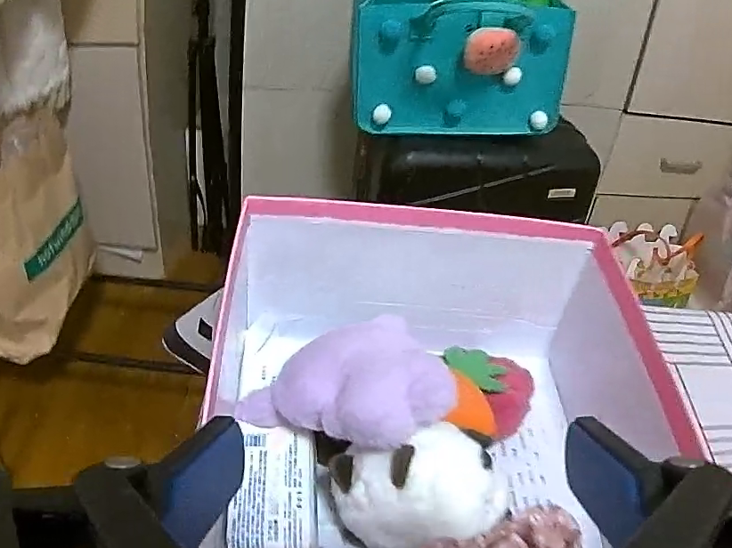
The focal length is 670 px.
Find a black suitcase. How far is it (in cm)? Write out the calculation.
Position in the image: (476, 165)
Opposite edges: (357, 150), (601, 174)
Apparent size = sqrt((601 - 357)**2 + (174 - 150)**2) = 245 px
Real size ~ 36.7 cm
Depth = focal length * real size / apparent size = 670 * 36.7 / 245 = 100.4 cm
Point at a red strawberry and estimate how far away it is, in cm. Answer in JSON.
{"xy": [512, 392], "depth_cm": 35.6}
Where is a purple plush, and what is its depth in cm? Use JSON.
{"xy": [361, 388], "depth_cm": 28.4}
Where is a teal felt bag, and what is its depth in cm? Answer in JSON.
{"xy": [463, 59], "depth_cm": 82.6}
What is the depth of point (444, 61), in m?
0.839
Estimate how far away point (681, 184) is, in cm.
129.7
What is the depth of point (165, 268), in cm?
134.9
